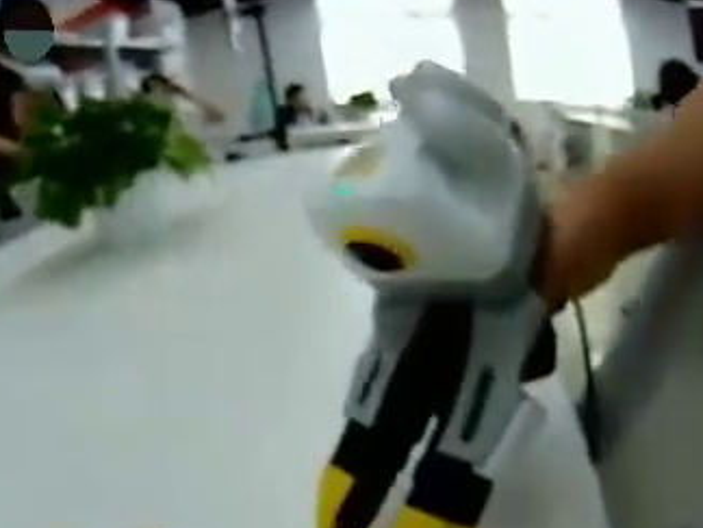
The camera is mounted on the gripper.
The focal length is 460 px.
- Is the spot at 350,481 further back in the scene than the spot at 159,327? Answer in JSON.
- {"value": false}
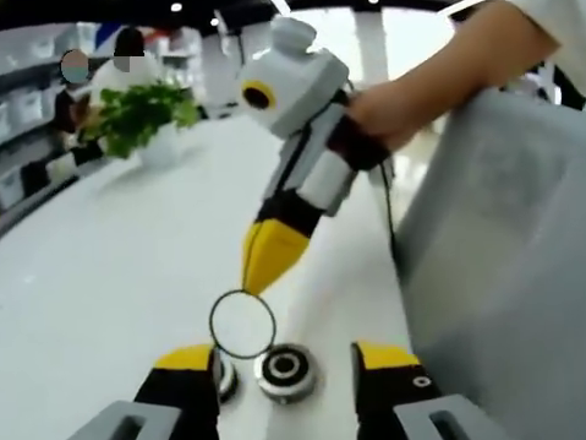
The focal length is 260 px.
- Is the spot at 127,231 further back in the scene than the spot at 63,166? Answer in JSON.
- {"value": false}
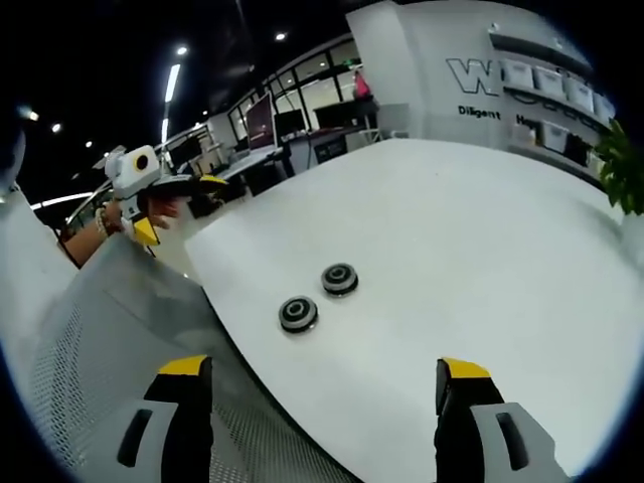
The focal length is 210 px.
- Is the spot at 276,350 further back in the scene than the spot at 353,263? Answer in JSON.
- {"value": false}
